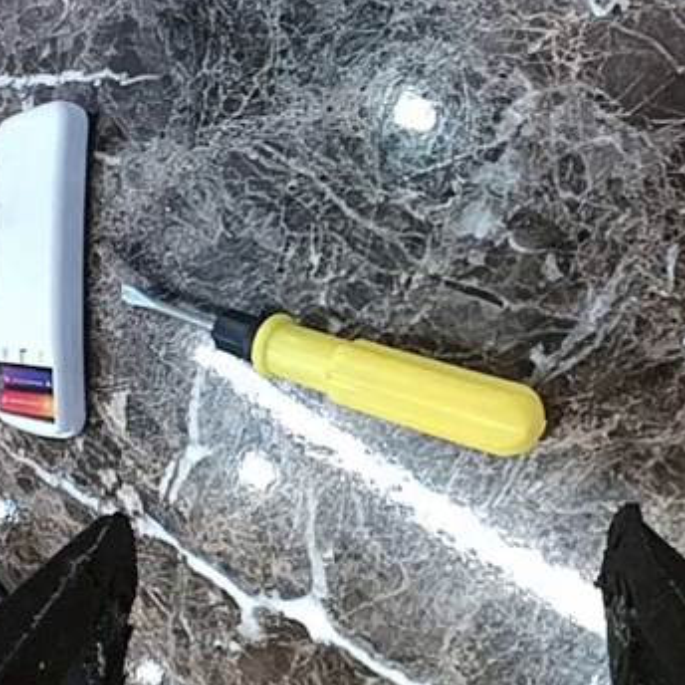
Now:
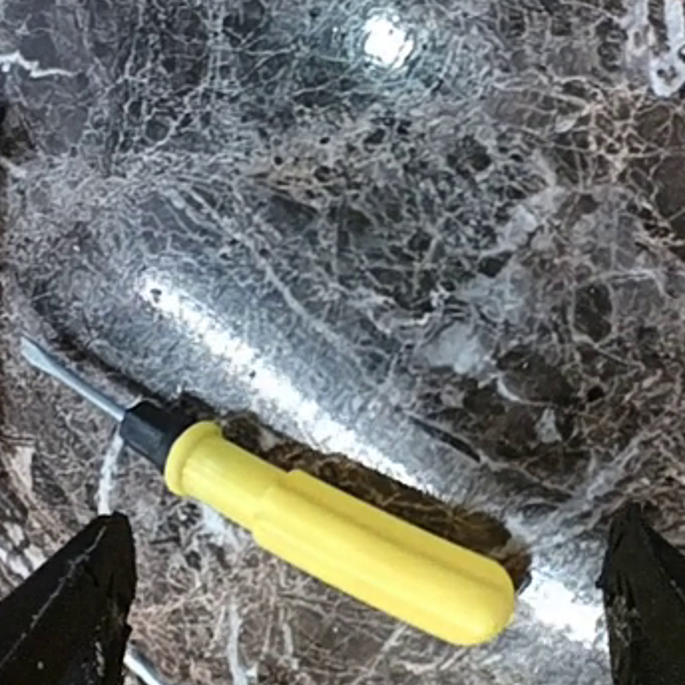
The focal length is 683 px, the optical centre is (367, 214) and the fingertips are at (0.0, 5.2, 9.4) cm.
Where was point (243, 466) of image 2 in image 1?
[316, 338]
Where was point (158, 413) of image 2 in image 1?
[243, 317]
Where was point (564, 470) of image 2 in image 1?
[569, 301]
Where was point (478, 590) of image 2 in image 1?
[513, 399]
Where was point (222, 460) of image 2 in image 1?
[298, 335]
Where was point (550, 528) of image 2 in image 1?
[565, 352]
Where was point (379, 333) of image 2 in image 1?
[416, 220]
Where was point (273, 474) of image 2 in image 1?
[341, 342]
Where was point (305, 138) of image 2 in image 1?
[348, 89]
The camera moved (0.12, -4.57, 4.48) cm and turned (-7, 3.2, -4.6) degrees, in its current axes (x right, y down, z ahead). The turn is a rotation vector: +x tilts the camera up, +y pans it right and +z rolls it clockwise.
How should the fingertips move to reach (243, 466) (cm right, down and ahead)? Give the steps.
Same point in image 1: (316, 338)
Lens distortion: significant, but it mostly cancels in the depth
Without the rotation = (316, 338) rotated by (7, -3.2, 4.6) degrees = (272, 248)
Shift in y = 248 - 466 = -218 px
Pixels from centre = 248 - 214 = 34 px
Depth = (focal length · move down - pixels from centre · move ahead) / shift = (683 · (-4.57) - 34 · 4.48) / (-218) = (-3121.31 - 152.32) / (-218) = -3273.63 / (-218) = 15.0 cm
Right of the camera ≈ -2.9 cm
Down from the camera ≈ 5.9 cm
Offset = (right, down, depth) - fingertips = (-2.9, 5.9, 15.0) - (0.0, 5.2, 9.4) = (-2.9, 0.7, 5.6) cm
Between the fingers? no
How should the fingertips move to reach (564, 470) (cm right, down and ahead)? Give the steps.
Same point in image 1: (569, 301)
Lens distortion: significant, but it mostly cancels in the depth
Without the rotation = (569, 301) rotated by (7, -3.2, 4.6) degrees = (522, 231)
Shift in y = 231 - 470 = -239 px
Pixels from centre = 231 - 214 = 17 px
Depth = (focal length · move down - pixels from centre · move ahead) / shift = (683 · (-4.57) - 17 · 4.48) / (-239) = (-3121.31 - 76.16) / (-239) = -3197.47 / (-239) = 13.4 cm
Right of the camera ≈ 4.2 cm
Down from the camera ≈ 5.4 cm
Offset = (right, down, depth) - fingertips = (4.2, 5.4, 13.4) - (0.0, 5.2, 9.4) = (4.2, 0.2, 4.0) cm
Between the fingers? no
